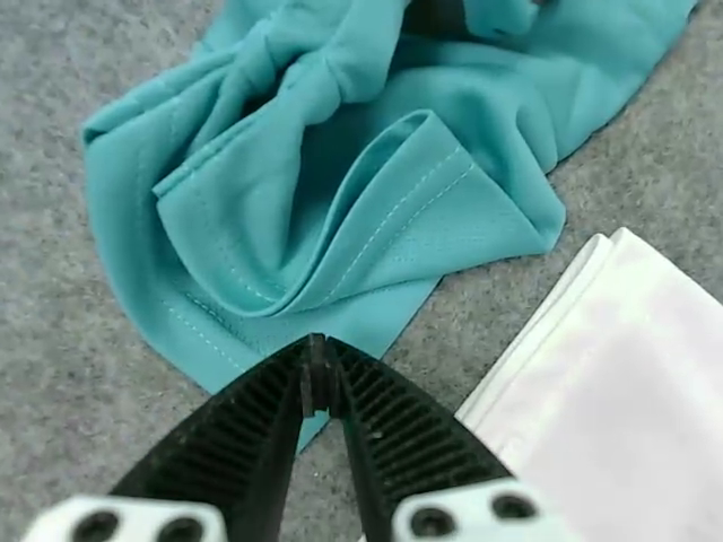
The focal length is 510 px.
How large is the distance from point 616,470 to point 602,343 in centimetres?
3.6

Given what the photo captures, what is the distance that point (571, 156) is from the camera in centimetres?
14.6

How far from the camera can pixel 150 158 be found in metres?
0.11

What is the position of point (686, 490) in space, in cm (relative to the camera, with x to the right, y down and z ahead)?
(9.6, 6.4, 14.6)

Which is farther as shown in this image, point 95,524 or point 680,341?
point 680,341

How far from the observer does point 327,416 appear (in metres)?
0.14

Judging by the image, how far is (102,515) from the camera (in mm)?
72

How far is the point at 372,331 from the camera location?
143mm

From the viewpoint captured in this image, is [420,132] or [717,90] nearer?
[420,132]

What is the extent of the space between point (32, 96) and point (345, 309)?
0.10m

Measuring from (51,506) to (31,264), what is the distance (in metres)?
0.07

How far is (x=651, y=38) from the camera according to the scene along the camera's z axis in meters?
0.13

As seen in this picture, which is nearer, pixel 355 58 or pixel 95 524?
pixel 95 524

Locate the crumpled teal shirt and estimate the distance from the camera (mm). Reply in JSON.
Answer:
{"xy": [339, 169], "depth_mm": 134}

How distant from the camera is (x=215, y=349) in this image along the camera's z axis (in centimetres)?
13.9

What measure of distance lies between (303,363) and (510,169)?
68 mm

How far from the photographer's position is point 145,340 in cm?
14.4

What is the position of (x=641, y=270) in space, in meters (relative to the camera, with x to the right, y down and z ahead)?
(0.082, 0.001, 0.146)
